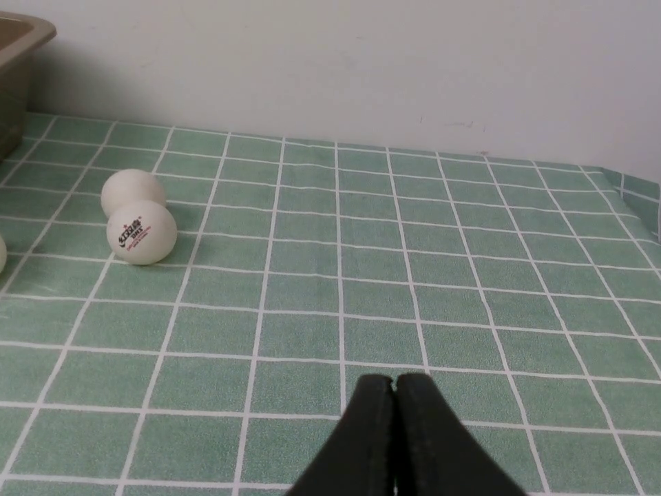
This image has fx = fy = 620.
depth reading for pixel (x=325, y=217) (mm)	463
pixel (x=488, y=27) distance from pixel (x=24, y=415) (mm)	434
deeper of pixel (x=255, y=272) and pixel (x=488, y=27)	pixel (x=488, y=27)
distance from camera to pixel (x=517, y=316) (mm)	386
